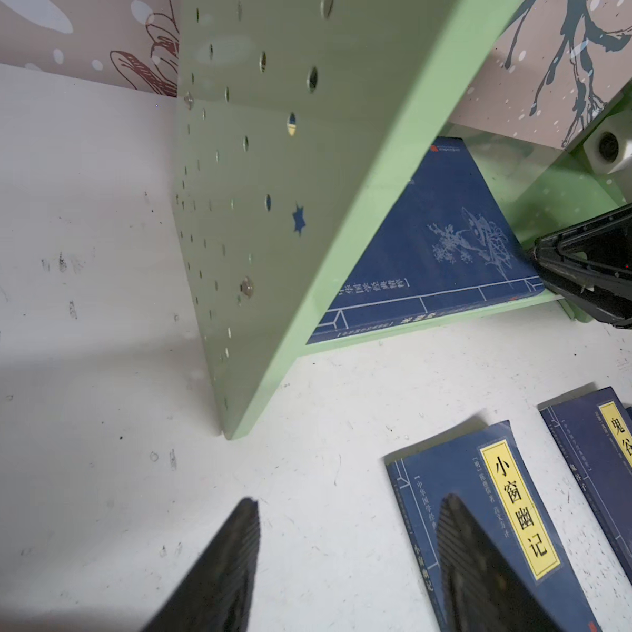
[request] How far to the side of the end effector does the bottom navy book at pixel (474, 468) lie?
[reply] The side offset from the fingertips to the bottom navy book at pixel (474, 468) works out to 10.6 centimeters right.
[request] Is the yellow label at pixel (513, 492) sitting left or right of the fingertips?
[reply] From the hand's current position, the yellow label at pixel (513, 492) is to the right.
[request] In gripper-forward terms, how far away is the yellow label at pixel (513, 492) from the tips?
[reply] The along-axis distance from the fingertips to the yellow label at pixel (513, 492) works out to 13.6 centimeters.
